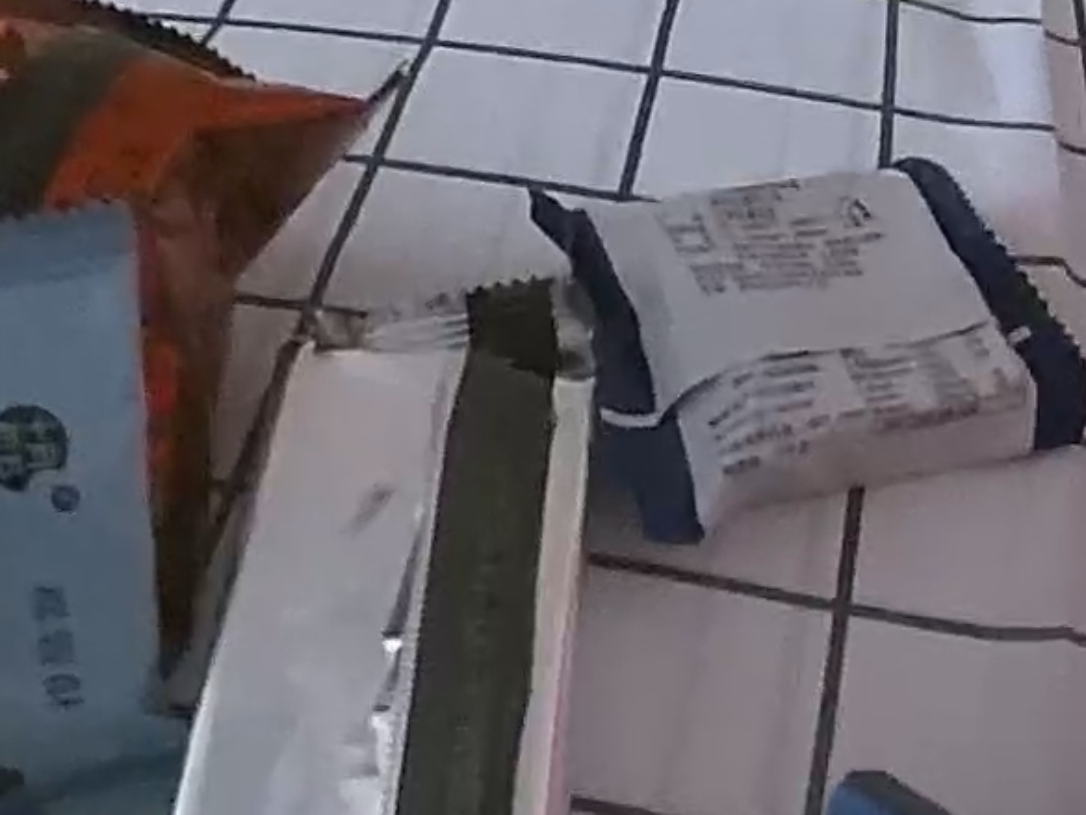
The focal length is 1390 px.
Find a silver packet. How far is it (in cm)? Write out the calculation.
Position in the image: (372, 780)
Opposite edges: (204, 691), (562, 726)
Apparent size = sqrt((562 - 204)^2 + (726 - 691)^2) = 360 px
True size ≈ 4.5 cm
Depth = focal length * true size / apparent size = 1390 * 4.5 / 360 = 17.4 cm
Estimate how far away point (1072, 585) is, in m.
0.195
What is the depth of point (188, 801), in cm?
16.3
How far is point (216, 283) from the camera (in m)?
0.211
